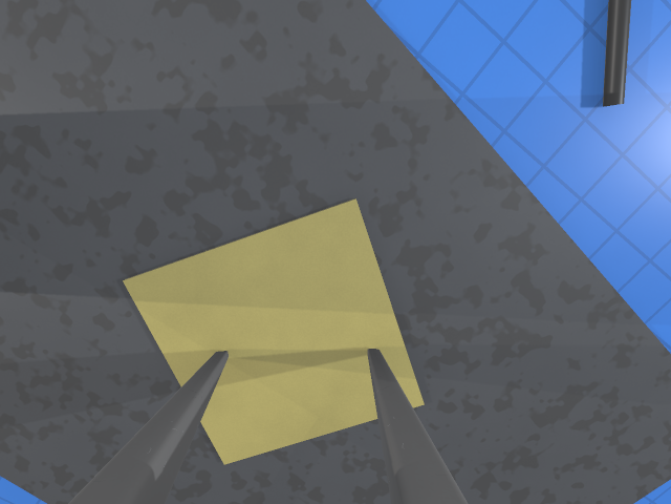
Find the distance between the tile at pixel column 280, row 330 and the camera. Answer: 15.9 cm.
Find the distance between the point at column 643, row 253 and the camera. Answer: 15.7 cm.
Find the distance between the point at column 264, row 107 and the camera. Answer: 13.6 cm.
